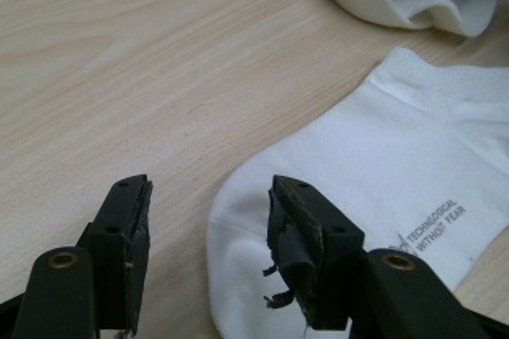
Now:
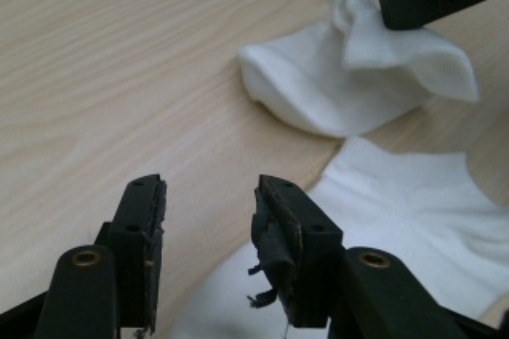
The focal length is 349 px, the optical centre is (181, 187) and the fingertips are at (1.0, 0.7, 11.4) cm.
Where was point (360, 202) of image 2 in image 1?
[402, 108]
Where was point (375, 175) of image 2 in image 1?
[417, 86]
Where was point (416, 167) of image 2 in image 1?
[462, 79]
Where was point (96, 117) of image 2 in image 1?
[133, 21]
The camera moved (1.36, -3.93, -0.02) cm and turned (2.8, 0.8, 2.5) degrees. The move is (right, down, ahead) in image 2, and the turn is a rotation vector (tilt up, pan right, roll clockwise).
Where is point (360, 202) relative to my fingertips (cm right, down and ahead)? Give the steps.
In image 1: (402, 108)
Lens distortion: small
Without the rotation = (402, 108) rotated by (-2.8, -0.8, -2.5) degrees = (390, 117)
Disparity in y = 117 - 202 = -85 px
Pixels from centre = 117 - 187 = -70 px
Depth = (focal length * move down - pixels from centre * move ahead) / disparity = (349 * (-3.93) - (-70) * (-0.02)) / (-85) = (-1371.57 - 1.4) / (-85) = -1372.97 / (-85) = 16.2 cm
Right of the camera = (x - centre x) * depth / focal length = (360 - 181) * 16.2 / 349 = 8.3 cm
Down from the camera = (y - centre y) * depth / focal length = (202 - 187) * 16.2 / 349 = 0.7 cm
Offset = (right, down, depth) - fingertips = (8.3, 0.7, 16.2) - (1.0, 0.7, 11.4) = (7.3, 0.0, 4.8) cm
Is that point where the fingertips would close? no
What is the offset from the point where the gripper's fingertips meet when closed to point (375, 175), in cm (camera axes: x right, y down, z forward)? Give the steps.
In image 1: (417, 86)
Lens distortion: small
Without the rotation = (417, 86) rotated by (-2.8, -0.8, -2.5) degrees = (403, 95)
Disparity in y = 95 - 175 = -80 px
Pixels from centre = 95 - 187 = -92 px
Depth = (focal length * move down - pixels from centre * move ahead) / disparity = (349 * (-3.93) - (-92) * (-0.02)) / (-80) = (-1371.57 - 1.84) / (-80) = -1373.41 / (-80) = 17.2 cm
Right of the camera = (x - centre x) * depth / focal length = (375 - 181) * 17.2 / 349 = 9.6 cm
Down from the camera = (y - centre y) * depth / focal length = (175 - 187) * 17.2 / 349 = -0.6 cm
Offset = (right, down, depth) - fingertips = (9.6, -0.6, 17.2) - (1.0, 0.7, 11.4) = (8.6, -1.3, 5.8) cm
Is that point where the fingertips would close? no
